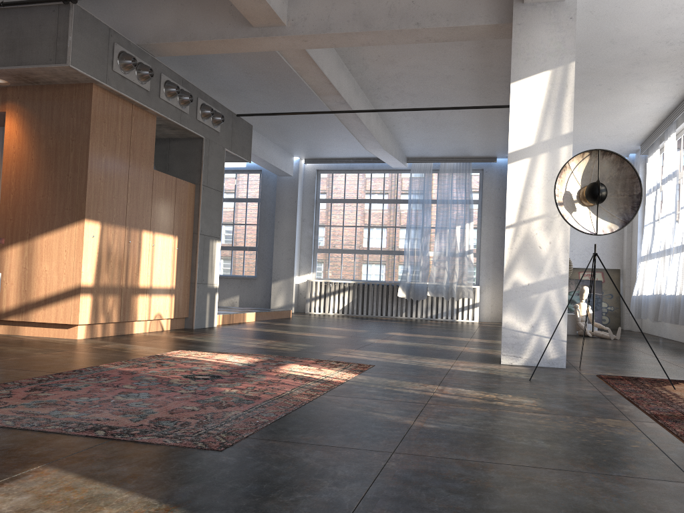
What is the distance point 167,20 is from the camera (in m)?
6.73

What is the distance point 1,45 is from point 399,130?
301 inches

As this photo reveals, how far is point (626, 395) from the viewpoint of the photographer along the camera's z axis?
402 cm

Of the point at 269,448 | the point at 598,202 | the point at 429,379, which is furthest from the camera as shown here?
the point at 598,202

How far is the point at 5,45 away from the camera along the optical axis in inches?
234

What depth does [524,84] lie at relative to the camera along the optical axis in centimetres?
567

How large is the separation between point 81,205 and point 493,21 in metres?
4.64

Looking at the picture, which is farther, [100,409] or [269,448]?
[100,409]

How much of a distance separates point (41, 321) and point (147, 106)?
2.74 m

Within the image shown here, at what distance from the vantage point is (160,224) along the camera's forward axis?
24.9 feet

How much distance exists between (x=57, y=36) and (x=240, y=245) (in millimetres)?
10155

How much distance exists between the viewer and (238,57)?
864 cm

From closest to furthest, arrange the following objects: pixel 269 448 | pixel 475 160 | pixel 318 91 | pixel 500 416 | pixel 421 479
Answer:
pixel 421 479 < pixel 269 448 < pixel 500 416 < pixel 318 91 < pixel 475 160

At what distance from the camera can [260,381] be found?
390 centimetres

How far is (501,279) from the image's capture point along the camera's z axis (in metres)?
14.3

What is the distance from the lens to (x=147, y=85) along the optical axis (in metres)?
7.02

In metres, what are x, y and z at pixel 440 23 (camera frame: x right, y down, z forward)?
(0.75, -2.52, 6.04)

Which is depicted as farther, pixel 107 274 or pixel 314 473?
pixel 107 274

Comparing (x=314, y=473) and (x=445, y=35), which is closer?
(x=314, y=473)

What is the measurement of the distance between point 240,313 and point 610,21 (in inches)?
275

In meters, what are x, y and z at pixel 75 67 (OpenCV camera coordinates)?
(-2.89, -1.99, 5.85)

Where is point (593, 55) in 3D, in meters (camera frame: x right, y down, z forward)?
(3.08, -2.92, 8.05)

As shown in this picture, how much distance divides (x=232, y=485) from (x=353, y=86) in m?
8.19
